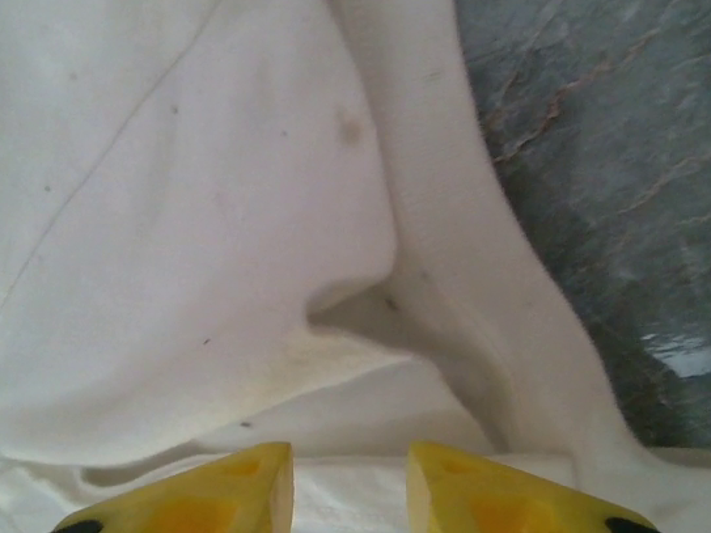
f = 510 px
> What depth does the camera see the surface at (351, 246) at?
120 millimeters
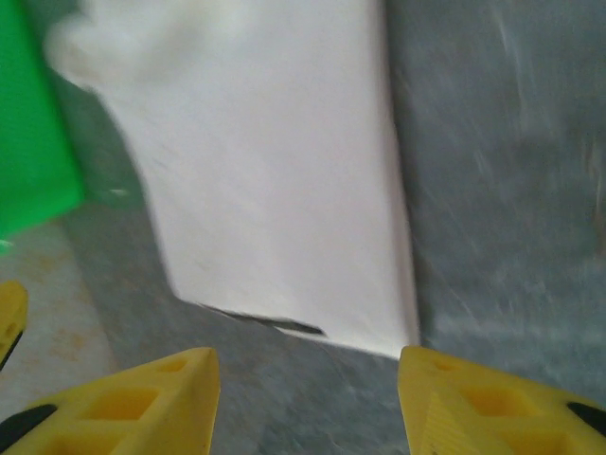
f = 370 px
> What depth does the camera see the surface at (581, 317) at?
136 millimeters
